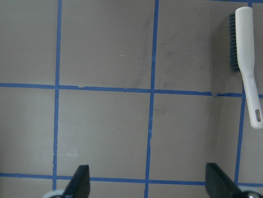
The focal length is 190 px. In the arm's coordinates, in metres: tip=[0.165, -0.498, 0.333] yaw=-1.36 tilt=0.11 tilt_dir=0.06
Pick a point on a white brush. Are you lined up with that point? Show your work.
White brush: at (247, 62)
Spot straight below the gripper: (136, 122)
Offset right in the picture ~ 0.256 m
Offset up in the picture ~ 0.139 m
Picture right, in the arm's axes = (cos(yaw), sin(yaw)) = (cos(-1.36), sin(-1.36)) = (0.209, -0.978)
Picture up, in the arm's axes = (-sin(yaw), cos(yaw)) = (0.978, 0.209)
Move = offset right * picture right + offset up * picture up = 0.256 * (0.209, -0.978) + 0.139 * (0.978, 0.209) = (0.189, -0.221) m
New position = tip + move = (0.165, -0.498) + (0.189, -0.221) = (0.354, -0.719) m
Length of the move = sqrt(0.189**2 + (-0.221)**2) = 0.291 m
Lined up (within 0.02 m)? 0.291 >= 0.02, so no
